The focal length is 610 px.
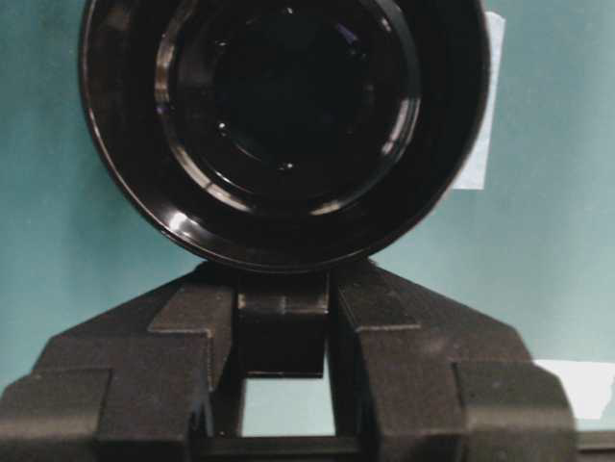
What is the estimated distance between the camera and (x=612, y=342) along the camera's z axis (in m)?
0.180

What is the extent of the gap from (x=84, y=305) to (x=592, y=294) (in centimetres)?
14.9

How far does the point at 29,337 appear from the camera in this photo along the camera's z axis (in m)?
0.182

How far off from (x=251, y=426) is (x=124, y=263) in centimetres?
6.2

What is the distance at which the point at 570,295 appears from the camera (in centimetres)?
17.8

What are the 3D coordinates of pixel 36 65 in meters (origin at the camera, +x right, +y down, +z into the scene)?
(-0.072, -0.045, 0.170)

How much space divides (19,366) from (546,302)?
15.8 cm

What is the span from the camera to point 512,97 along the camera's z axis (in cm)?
16.9

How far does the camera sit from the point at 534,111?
169mm

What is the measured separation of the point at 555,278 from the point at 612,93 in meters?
0.054

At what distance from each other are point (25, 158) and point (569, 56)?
0.155 m

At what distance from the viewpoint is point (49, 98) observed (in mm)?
171

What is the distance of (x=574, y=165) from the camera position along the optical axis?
17.2 centimetres

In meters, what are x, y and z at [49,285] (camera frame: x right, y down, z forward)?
(-0.073, 0.017, 0.180)

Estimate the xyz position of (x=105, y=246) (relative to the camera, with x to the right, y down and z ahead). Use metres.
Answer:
(-0.056, 0.006, 0.178)

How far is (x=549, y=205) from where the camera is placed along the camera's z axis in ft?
0.570

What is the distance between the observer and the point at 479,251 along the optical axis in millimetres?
176
